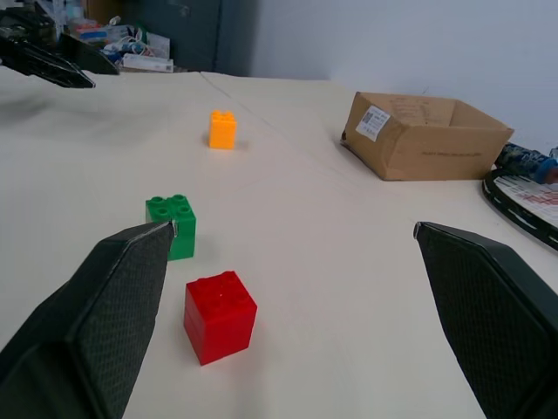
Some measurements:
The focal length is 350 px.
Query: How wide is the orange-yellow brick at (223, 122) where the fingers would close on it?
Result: That'd be about 3.2 cm.
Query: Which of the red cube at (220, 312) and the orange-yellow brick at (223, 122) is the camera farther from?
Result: It's the orange-yellow brick.
